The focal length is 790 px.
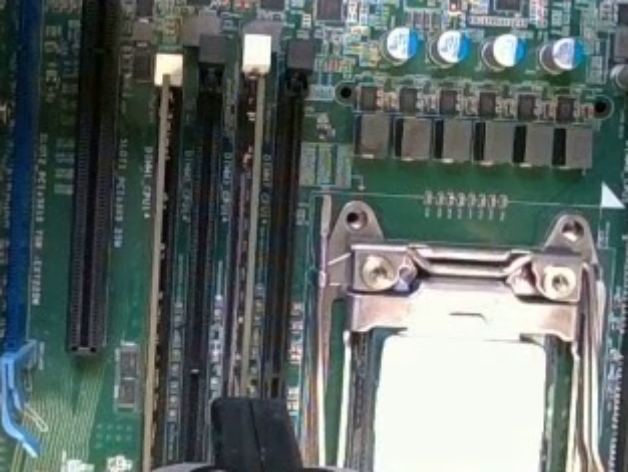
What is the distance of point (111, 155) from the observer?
0.638 feet

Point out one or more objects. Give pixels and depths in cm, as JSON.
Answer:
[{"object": "CPU socket", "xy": [462, 382], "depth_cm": 21.0}]

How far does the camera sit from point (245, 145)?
0.198m

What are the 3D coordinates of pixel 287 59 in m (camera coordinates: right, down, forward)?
(-0.006, -0.042, 0.185)

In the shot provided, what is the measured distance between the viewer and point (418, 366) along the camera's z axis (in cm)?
20.8

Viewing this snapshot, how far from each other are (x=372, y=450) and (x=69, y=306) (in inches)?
3.36

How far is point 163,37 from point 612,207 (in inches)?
4.89

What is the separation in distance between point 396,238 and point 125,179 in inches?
2.80

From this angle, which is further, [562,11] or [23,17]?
[562,11]

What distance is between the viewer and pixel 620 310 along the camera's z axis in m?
0.222

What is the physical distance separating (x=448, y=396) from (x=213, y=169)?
82 mm

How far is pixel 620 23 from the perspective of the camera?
0.701ft

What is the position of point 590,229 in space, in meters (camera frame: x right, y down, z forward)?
(0.070, -0.002, 0.217)

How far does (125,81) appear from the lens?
0.641 feet

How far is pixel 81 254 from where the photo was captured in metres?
0.196

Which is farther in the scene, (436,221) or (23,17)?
(436,221)

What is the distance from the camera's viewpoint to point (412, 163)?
20.8 cm
